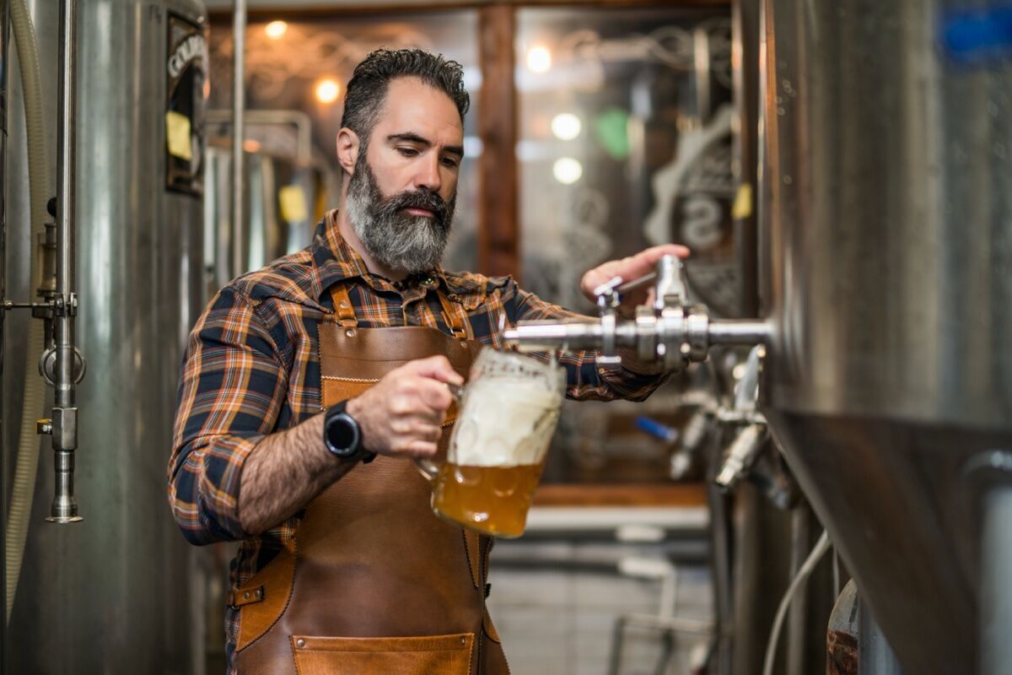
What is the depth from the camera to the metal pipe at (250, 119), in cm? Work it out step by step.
Opposite edges: (207, 111), (311, 150)
Physical span parallel to the image plane ≈ 39.4 cm
Apparent span = sqrt((311 - 207)^2 + (150 - 111)^2) = 111 px
Focal length ≈ 1120 px
Distance from the camera = focal length * physical span / apparent span = 1120 * 39.4 / 111 = 397.5 cm
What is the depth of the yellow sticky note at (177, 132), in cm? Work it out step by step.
Opposite edges: (177, 112), (181, 159)
Physical span parallel to the image plane ≈ 8.6 cm
Apparent span = sqrt((181 - 177)^2 + (159 - 112)^2) = 47 px
Distance from the camera = focal length * physical span / apparent span = 1120 * 8.6 / 47 = 204.9 cm
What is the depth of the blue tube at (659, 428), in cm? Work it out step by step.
Opposite edges: (634, 420), (677, 439)
Physical span parallel to the image plane ≈ 12.4 cm
Apparent span = sqrt((677 - 634)^2 + (439 - 420)^2) = 47 px
Distance from the camera = focal length * physical span / apparent span = 1120 * 12.4 / 47 = 295.5 cm
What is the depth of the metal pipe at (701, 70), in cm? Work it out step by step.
Opposite edges: (701, 27), (703, 124)
Physical span parallel to the image plane ≈ 34.1 cm
Apparent span = sqrt((703 - 701)^2 + (124 - 27)^2) = 97 px
Distance from the camera = focal length * physical span / apparent span = 1120 * 34.1 / 97 = 393.7 cm
